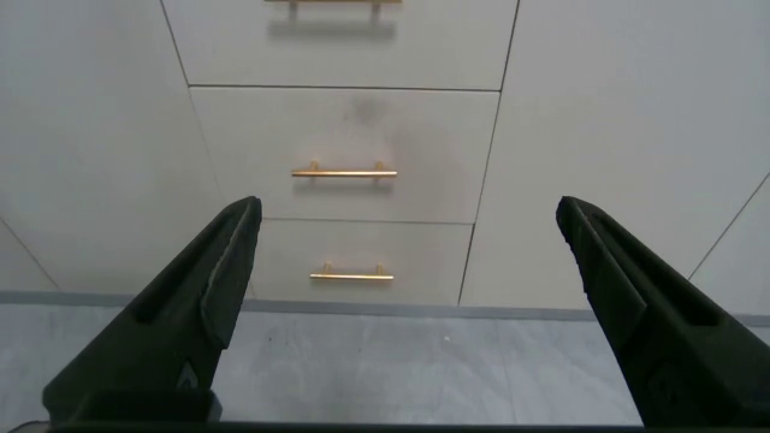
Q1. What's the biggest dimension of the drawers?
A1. 387 mm.

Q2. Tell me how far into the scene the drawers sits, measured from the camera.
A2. 540 mm.

